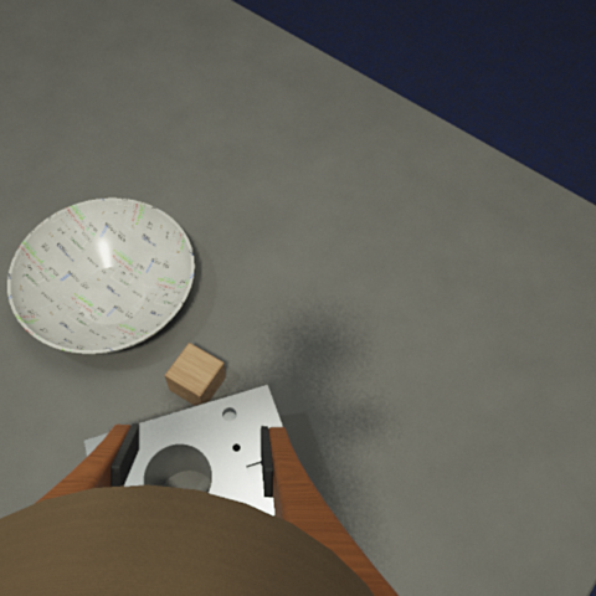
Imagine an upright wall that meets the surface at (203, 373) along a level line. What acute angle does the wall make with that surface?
~90°
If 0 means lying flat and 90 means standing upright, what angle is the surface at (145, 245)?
~37°
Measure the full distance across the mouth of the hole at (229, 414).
~10 millimetres
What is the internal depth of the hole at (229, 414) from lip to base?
~9 millimetres
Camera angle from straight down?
~31°
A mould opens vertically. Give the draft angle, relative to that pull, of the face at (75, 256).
~55°
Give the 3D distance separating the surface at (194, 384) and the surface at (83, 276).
~165 millimetres
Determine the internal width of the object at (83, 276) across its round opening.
~152 millimetres
